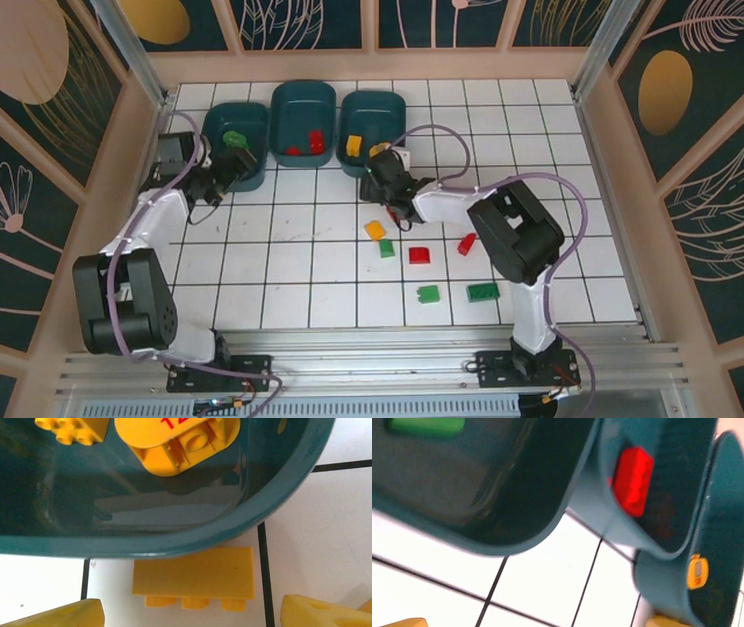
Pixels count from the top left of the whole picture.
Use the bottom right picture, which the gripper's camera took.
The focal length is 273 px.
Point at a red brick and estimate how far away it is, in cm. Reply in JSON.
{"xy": [633, 480], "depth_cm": 27.7}
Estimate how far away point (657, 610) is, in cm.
35.4
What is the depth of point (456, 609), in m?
0.191
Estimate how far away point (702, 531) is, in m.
0.422
